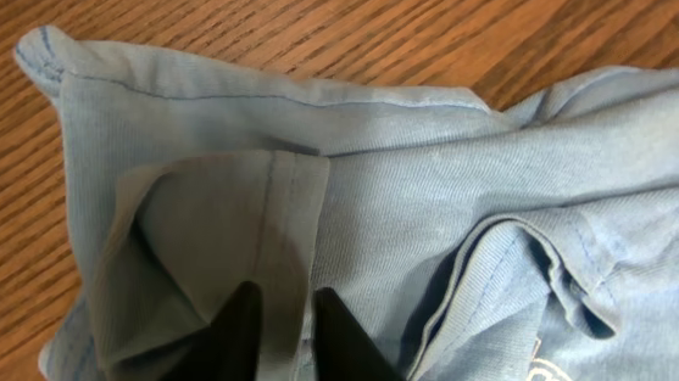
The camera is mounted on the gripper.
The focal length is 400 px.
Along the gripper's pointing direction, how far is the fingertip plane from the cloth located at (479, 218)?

~2.0cm.

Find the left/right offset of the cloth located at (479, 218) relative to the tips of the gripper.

Right by 5.3cm.

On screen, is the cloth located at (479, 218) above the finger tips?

Yes.

